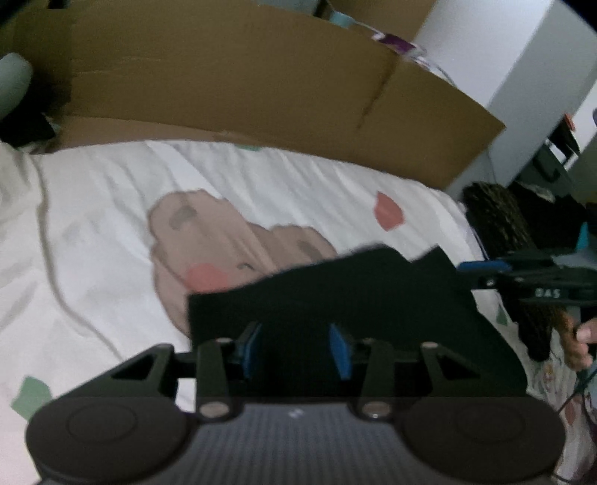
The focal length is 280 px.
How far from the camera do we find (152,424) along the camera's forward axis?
0.050m

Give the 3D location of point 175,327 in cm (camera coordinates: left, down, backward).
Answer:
(9.5, 4.9, -20.0)

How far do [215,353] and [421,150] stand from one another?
1.617 feet

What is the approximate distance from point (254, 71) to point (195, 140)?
0.459 ft

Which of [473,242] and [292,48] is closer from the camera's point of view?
[292,48]

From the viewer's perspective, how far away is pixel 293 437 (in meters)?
0.051

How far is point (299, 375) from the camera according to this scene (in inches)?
6.79

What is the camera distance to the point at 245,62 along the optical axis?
32.0 centimetres

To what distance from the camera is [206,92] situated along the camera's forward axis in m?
0.354

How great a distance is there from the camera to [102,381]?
6.6 cm

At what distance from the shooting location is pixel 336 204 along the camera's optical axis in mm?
361

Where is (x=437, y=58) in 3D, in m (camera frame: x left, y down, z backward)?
(-0.317, -0.464, -0.429)

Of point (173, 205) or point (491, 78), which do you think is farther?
point (491, 78)

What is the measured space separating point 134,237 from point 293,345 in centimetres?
17.6

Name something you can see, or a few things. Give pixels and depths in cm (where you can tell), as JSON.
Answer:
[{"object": "white printed bedsheet", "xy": [93, 223], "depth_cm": 21.9}, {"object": "black garment", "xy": [355, 298]}]

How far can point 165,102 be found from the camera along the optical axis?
0.356 metres

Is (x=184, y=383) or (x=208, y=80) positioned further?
(x=208, y=80)

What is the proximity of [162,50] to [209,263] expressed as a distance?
1.138ft
